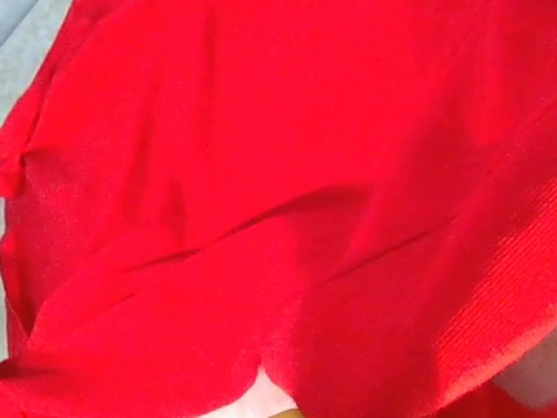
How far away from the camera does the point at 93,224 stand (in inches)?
17.15

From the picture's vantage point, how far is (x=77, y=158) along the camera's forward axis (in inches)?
18.98

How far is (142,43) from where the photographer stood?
1.405 ft

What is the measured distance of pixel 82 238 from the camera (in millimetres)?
447

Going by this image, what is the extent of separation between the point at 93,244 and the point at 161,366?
0.408 feet

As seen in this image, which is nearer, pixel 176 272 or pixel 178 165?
pixel 176 272

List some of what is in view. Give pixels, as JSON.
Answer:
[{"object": "red cloth", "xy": [432, 298]}]

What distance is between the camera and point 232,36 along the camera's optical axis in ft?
1.21

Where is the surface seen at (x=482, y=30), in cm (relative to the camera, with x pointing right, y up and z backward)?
(8.0, 7.1, -23.6)

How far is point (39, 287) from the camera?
1.643 feet

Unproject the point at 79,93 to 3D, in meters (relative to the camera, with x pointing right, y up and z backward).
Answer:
(-0.155, 0.090, -0.482)

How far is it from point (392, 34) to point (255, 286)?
0.14 m

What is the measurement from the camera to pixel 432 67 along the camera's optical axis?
25.7cm

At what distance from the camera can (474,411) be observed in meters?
0.20

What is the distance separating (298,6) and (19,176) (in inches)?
13.90

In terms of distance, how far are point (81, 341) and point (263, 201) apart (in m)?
0.17

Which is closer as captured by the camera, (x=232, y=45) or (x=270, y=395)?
(x=270, y=395)

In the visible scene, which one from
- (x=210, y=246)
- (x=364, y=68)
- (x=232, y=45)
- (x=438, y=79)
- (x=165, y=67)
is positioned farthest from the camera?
(x=165, y=67)
